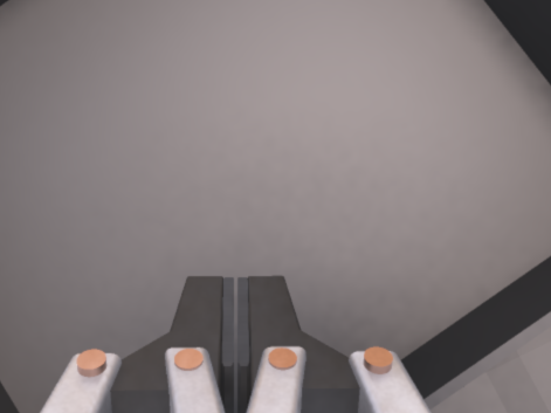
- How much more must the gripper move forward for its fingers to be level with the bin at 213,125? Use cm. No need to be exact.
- About 14 centimetres
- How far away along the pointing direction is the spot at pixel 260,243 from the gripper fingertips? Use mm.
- About 112 millimetres
